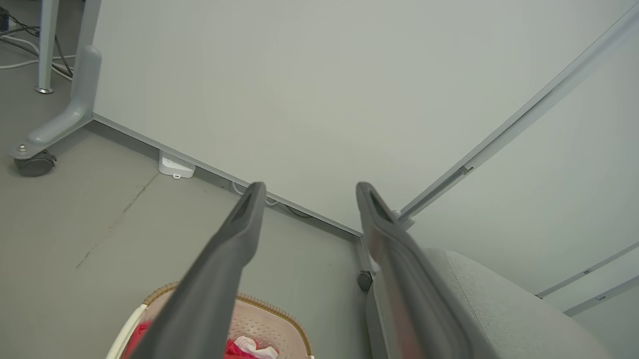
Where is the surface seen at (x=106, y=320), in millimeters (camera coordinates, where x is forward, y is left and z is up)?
(404, 368, -258)

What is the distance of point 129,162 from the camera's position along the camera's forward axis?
2.144 ft

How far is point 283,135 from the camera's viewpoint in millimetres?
666

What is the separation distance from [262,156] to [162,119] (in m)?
0.269

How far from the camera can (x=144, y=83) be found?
1.852 feet

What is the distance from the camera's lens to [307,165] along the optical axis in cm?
72.8

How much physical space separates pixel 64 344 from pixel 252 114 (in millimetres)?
550

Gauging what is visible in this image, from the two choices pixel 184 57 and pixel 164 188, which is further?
pixel 164 188

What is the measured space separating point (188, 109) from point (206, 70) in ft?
0.385

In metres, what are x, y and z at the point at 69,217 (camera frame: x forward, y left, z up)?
(0.477, 0.510, -0.092)

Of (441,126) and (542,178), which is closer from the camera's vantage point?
(441,126)

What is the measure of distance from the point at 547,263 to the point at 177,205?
5.234 ft

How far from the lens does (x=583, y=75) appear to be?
23.69 inches

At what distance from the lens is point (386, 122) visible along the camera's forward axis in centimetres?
65.9

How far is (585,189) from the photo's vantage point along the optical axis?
841mm

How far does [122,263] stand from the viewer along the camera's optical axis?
48.1 cm

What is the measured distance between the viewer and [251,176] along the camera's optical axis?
2.420 feet

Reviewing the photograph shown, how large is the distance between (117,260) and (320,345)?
0.498 meters

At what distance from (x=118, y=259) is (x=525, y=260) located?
152.2 centimetres

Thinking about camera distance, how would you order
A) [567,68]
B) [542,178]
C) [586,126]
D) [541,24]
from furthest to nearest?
1. [542,178]
2. [586,126]
3. [567,68]
4. [541,24]

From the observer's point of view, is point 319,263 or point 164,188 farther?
point 319,263

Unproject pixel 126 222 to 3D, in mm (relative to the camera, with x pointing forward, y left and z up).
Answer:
(540, 435, -112)

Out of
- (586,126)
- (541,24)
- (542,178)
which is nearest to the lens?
(541,24)
